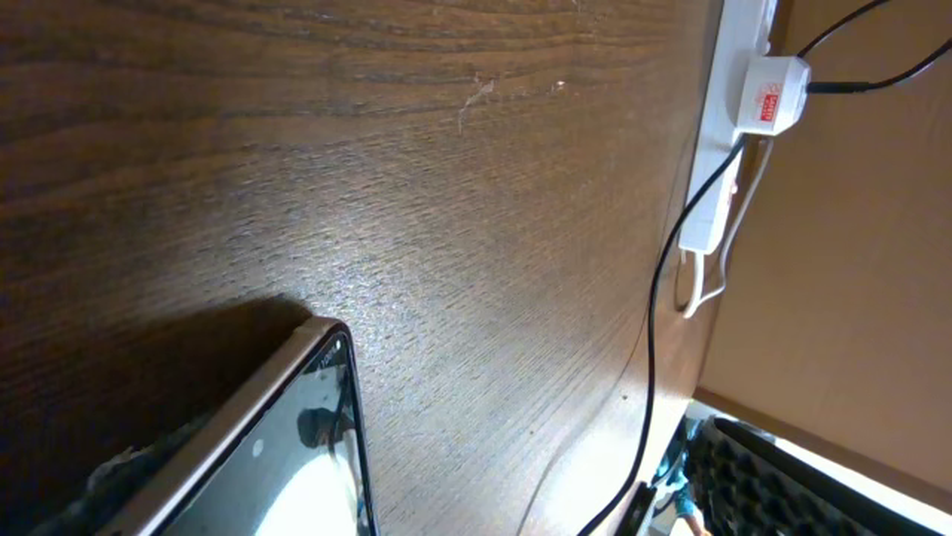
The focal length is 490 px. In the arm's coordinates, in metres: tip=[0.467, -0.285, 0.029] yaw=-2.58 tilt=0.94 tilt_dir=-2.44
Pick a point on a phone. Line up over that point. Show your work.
Phone: at (265, 477)
Where the gripper would land: (360, 383)
Error right in the image ≈ -0.027 m
Error up in the image ≈ -0.005 m
Image right, in the arm's axes = (cos(yaw), sin(yaw)) = (cos(-2.58), sin(-2.58)) = (-0.846, -0.533)
Image up, in the arm's axes = (-sin(yaw), cos(yaw)) = (0.533, -0.846)
Move = error right × image right + error up × image up = -0.027 × (-0.846, -0.533) + (-0.005) × (0.533, -0.846) = (0.020, 0.019) m
New position = tip + move = (0.467, -0.285) + (0.020, 0.019) = (0.487, -0.266) m
Length of the move = √(0.020² + 0.019²) = 0.028 m
Lined up before the move (within 0.02 m)? 0.028 ≥ 0.02, so no
